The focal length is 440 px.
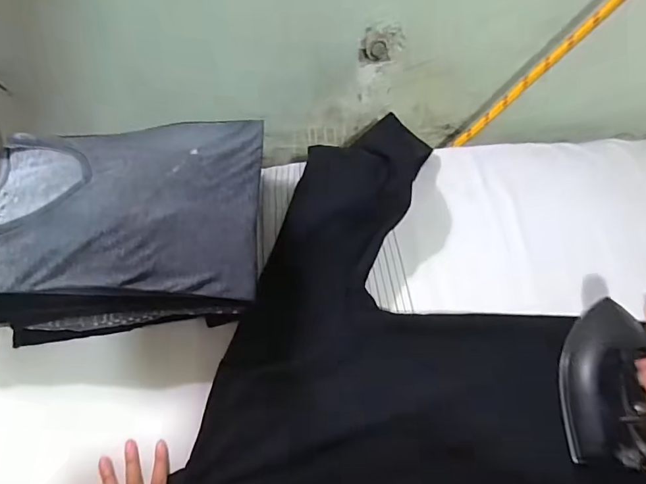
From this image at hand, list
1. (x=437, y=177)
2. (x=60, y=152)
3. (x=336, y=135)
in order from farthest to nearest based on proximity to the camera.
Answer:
(x=336, y=135) → (x=437, y=177) → (x=60, y=152)

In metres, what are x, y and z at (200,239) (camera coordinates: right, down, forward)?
(-0.140, -0.003, 0.495)

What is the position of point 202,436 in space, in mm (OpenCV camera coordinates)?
(-144, 233, 519)

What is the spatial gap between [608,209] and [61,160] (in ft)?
2.41

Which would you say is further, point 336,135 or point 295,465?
point 336,135

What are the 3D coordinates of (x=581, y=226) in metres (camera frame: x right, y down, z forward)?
(0.357, -0.021, 0.637)

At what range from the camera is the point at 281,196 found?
672mm

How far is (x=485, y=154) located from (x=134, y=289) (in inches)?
21.81

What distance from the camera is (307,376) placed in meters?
0.56

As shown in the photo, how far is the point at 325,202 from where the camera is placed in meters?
0.59

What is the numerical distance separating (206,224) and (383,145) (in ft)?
0.86

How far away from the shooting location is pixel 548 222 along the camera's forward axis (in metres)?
0.63

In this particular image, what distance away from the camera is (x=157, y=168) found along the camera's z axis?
0.52 m

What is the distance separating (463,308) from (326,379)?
20.3 centimetres

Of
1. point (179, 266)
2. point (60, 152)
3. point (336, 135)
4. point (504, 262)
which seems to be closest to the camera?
point (179, 266)

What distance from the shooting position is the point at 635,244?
0.62 meters

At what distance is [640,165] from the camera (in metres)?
0.69

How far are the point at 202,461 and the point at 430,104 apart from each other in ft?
2.11

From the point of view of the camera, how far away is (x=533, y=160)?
0.71 metres

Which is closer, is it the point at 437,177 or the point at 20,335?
the point at 20,335

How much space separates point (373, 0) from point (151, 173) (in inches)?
15.73

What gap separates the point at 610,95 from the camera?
33.63 inches

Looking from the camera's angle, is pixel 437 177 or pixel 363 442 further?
pixel 437 177
